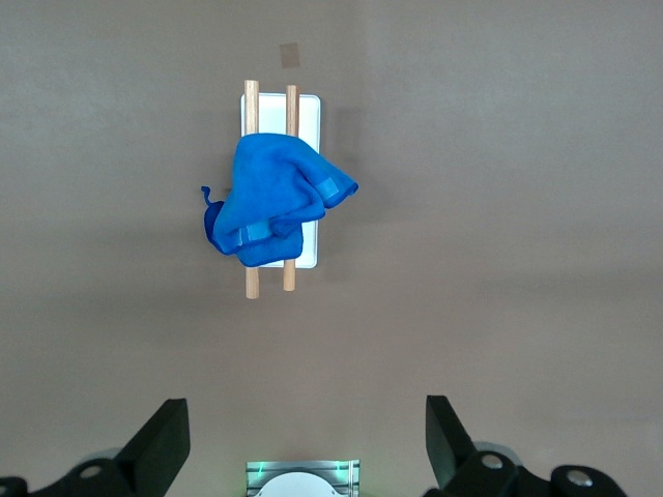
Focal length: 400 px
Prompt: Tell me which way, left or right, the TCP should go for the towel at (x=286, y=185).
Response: left

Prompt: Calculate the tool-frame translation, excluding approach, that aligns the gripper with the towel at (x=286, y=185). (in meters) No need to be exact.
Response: left: 0.04, then up: 0.11

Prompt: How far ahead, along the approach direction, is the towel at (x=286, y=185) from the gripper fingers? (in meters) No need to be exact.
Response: 0.26

